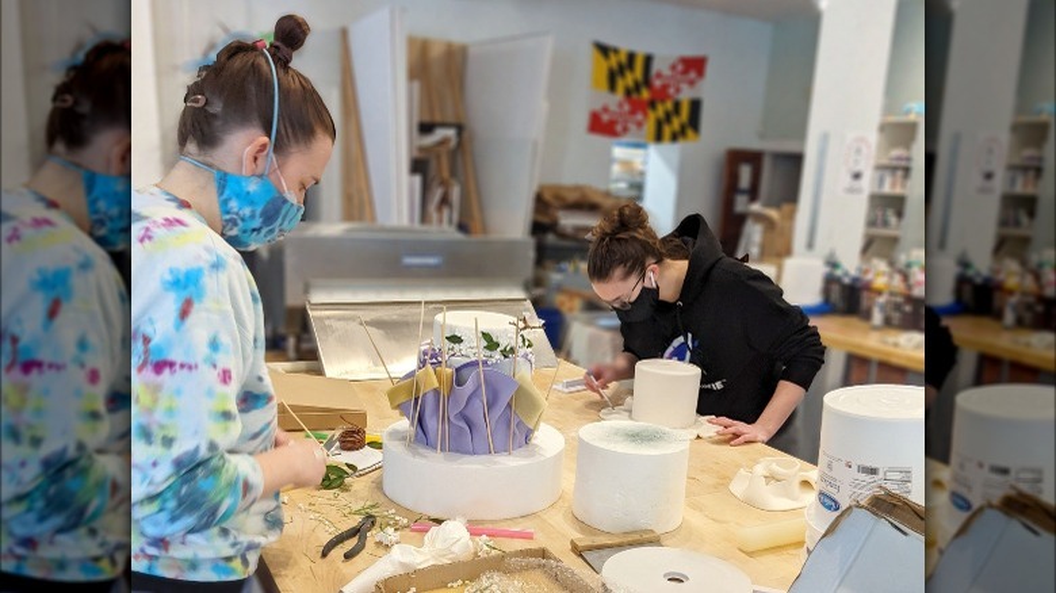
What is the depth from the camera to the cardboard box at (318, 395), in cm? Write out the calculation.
Edge pixels: (275, 398), (361, 398)
True size across the line of sight ≈ 15.5 cm
Apparent size = 361 - 275 = 86 px
Focal length ≈ 820 px
Depth = focal length × true size / apparent size = 820 × 15.5 / 86 = 147.8 cm
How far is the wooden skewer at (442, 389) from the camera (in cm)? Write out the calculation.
Edge pixels: (441, 310), (445, 451)
True size across the line of sight ≈ 21.2 cm
Apparent size = √((445 - 441)² + (451 - 310)²) = 141 px
Depth = focal length × true size / apparent size = 820 × 21.2 / 141 = 123.3 cm
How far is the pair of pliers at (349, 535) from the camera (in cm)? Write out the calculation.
Edge pixels: (320, 556), (376, 520)
True size across the line of sight ≈ 9.2 cm
Apparent size = √((376 - 320)² + (556 - 520)²) = 67 px
Depth = focal length × true size / apparent size = 820 × 9.2 / 67 = 112.6 cm
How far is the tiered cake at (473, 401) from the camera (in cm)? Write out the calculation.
Edge pixels: (473, 311), (473, 520)
True size across the line of sight ≈ 31.6 cm
Apparent size = 520 - 311 = 209 px
Depth = focal length × true size / apparent size = 820 × 31.6 / 209 = 124.0 cm
